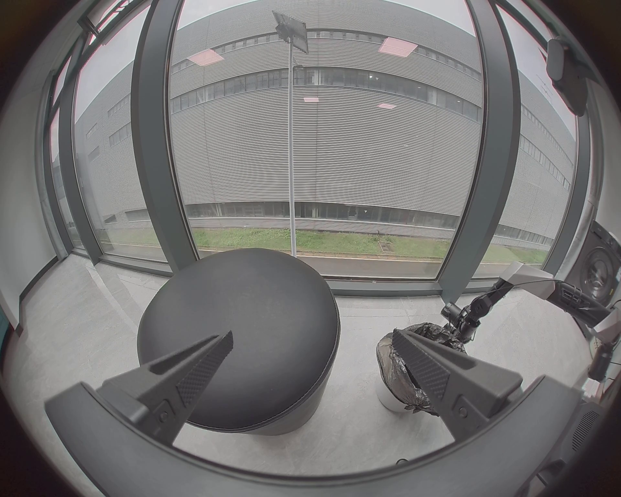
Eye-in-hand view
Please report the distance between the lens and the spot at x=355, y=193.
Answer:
about 25.4 in
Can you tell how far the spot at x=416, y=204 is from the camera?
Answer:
about 25.5 in
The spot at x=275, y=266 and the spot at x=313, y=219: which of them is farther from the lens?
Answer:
the spot at x=313, y=219
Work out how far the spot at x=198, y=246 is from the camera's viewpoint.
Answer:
about 32.3 in
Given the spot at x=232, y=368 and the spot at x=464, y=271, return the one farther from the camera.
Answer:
the spot at x=464, y=271
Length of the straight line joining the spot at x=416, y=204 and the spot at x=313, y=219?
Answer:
about 18.0 in
